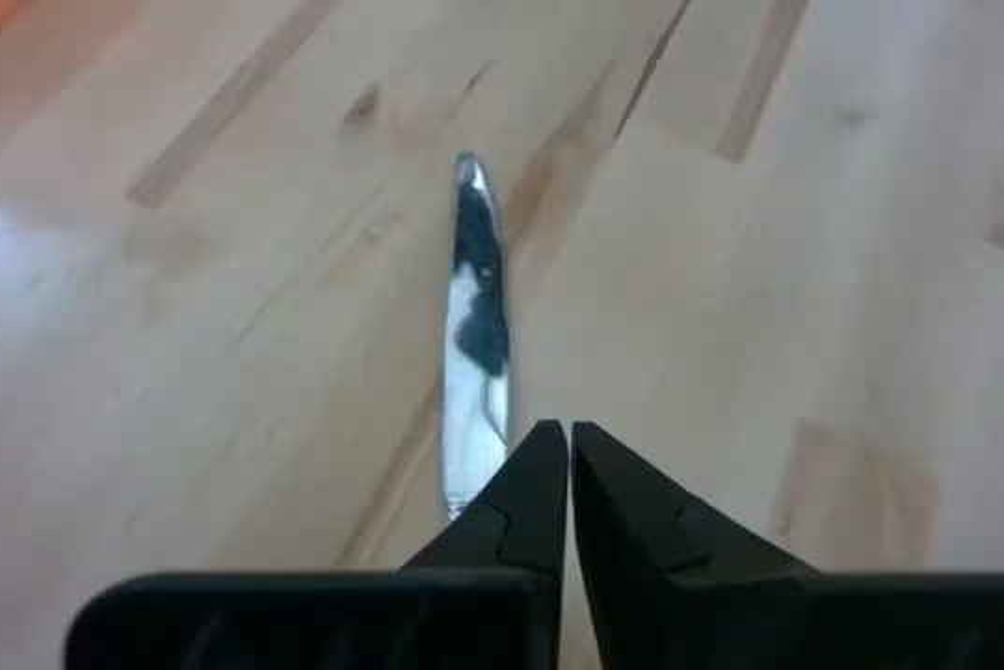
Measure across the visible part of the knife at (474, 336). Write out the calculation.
Real span: about 1.9 cm
Opposite edges: (445, 336), (508, 336)
Apparent span = 508 - 445 = 63 px
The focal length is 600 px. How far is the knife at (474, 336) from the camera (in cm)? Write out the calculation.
Distance from the camera = focal length * real span / apparent span = 600 * 1.9 / 63 = 18.1 cm
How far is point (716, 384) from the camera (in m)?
0.180
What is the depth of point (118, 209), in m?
0.187
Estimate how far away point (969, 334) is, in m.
0.193
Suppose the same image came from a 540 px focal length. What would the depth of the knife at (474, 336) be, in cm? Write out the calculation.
Distance from the camera = focal length * real span / apparent span = 540 * 1.9 / 63 = 16.3 cm
